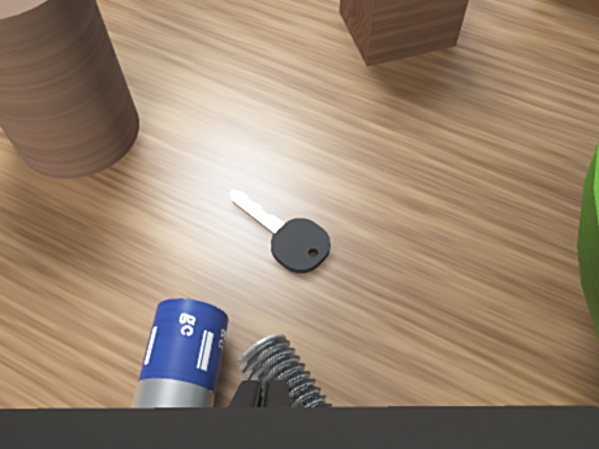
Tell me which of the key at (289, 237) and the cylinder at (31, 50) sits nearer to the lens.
the cylinder
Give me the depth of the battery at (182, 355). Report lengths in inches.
7.2 in
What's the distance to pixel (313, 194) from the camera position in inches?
9.7 in
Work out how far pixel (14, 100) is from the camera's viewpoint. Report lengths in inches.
8.4 in
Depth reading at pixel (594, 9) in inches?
12.0 in
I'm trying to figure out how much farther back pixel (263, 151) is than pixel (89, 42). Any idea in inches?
1.9 in
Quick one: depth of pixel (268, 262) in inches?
9.0 in
